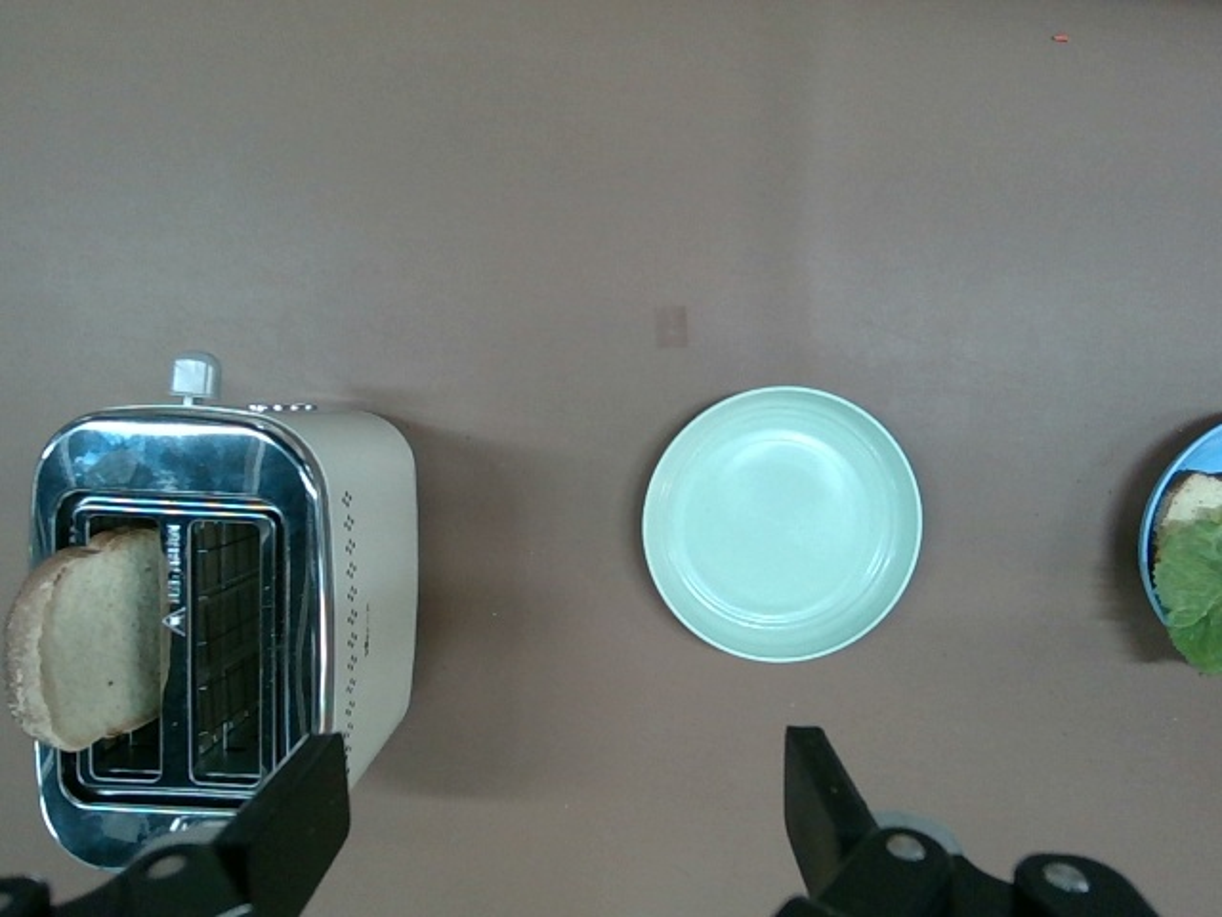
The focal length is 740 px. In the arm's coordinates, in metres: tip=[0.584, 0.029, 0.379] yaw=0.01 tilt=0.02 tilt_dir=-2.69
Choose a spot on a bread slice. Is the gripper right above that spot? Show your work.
Bread slice: pixel (86, 648)
Spot straight below the gripper: (614, 499)
Offset right in the image ≈ -0.249 m
Offset up in the image ≈ -0.038 m
Image right, in the arm's axes = (cos(yaw), sin(yaw)) = (cos(0.01), sin(0.01)) = (1.000, 0.010)
Image up, in the arm's axes = (-sin(yaw), cos(yaw)) = (-0.010, 1.000)
Move = offset right * image right + offset up * image up = -0.249 * (1.000, 0.010) + (-0.038) * (-0.010, 1.000) = (-0.249, -0.040) m
New position = tip + move = (0.584, 0.029) + (-0.249, -0.040) = (0.335, -0.011) m
Length of the move = sqrt((-0.249)^2 + (-0.040)^2) = 0.252 m
Lined up (within 0.02 m)? 0.252 >= 0.02, so no
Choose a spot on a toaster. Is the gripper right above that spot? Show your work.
Toaster: pixel (281, 505)
Spot straight below the gripper: (614, 499)
Offset right in the image ≈ -0.161 m
Offset up in the image ≈ 0.027 m
Image right, in the arm's axes = (cos(yaw), sin(yaw)) = (cos(0.01), sin(0.01)) = (1.000, 0.010)
Image up, in the arm's axes = (-sin(yaw), cos(yaw)) = (-0.010, 1.000)
Move = offset right * image right + offset up * image up = -0.161 * (1.000, 0.010) + 0.027 * (-0.010, 1.000) = (-0.161, 0.025) m
New position = tip + move = (0.584, 0.029) + (-0.161, 0.025) = (0.423, 0.054) m
Length of the move = sqrt((-0.161)^2 + 0.025^2) = 0.163 m
Lined up (within 0.02 m)? 0.163 >= 0.02, so no
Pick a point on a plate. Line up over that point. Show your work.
Plate: pixel (783, 501)
Spot straight below the gripper: (614, 499)
Offset right in the image ≈ 0.124 m
Offset up in the image ≈ -0.003 m
Image right, in the arm's axes = (cos(yaw), sin(yaw)) = (cos(0.01), sin(0.01)) = (1.000, 0.010)
Image up, in the arm's axes = (-sin(yaw), cos(yaw)) = (-0.010, 1.000)
Move = offset right * image right + offset up * image up = 0.124 * (1.000, 0.010) + (-0.003) * (-0.010, 1.000) = (0.124, -0.002) m
New position = tip + move = (0.584, 0.029) + (0.124, -0.002) = (0.708, 0.027) m
Length of the move = sqrt(0.124^2 + (-0.002)^2) = 0.124 m
Lined up before the move (within 0.02 m)? 0.124 >= 0.02, so no
